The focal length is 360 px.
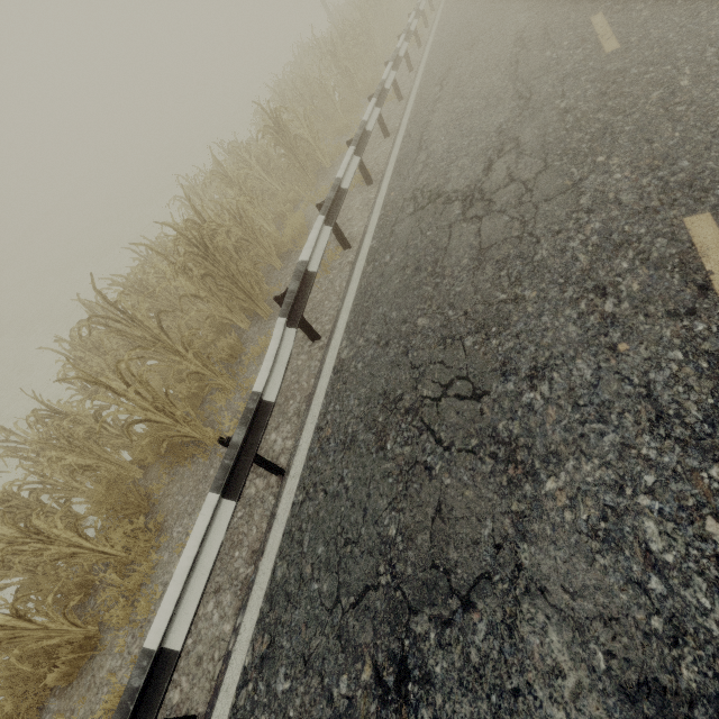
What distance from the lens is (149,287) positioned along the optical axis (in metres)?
7.08

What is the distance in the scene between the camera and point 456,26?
10.3 metres

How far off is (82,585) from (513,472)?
5.19 m

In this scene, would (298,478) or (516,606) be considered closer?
(516,606)

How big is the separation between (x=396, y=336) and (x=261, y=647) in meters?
3.07

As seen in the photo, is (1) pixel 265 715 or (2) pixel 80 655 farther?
(2) pixel 80 655

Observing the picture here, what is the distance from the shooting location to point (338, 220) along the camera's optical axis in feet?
23.3

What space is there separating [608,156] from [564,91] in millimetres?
2106

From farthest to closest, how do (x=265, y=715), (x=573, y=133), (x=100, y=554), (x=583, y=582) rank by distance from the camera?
(x=573, y=133)
(x=100, y=554)
(x=265, y=715)
(x=583, y=582)

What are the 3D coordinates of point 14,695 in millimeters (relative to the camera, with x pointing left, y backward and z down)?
(3686, -3836, 3590)

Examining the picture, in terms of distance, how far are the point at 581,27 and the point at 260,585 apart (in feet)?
31.5

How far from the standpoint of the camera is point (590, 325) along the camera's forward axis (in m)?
2.97

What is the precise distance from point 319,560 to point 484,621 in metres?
1.36

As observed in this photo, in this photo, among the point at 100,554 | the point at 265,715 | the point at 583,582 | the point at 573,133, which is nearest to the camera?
the point at 583,582

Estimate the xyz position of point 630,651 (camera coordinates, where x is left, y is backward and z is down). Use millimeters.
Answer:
(-1386, -1836, 1489)

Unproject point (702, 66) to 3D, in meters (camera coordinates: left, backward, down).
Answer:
(-3.96, -4.15, -3.38)

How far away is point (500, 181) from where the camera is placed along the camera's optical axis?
479 cm

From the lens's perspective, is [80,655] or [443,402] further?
[80,655]

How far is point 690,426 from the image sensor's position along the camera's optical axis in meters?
2.25

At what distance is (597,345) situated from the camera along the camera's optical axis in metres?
2.84

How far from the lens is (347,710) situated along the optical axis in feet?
7.54

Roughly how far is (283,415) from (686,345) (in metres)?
3.90

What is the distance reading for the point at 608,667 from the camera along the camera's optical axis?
184 cm
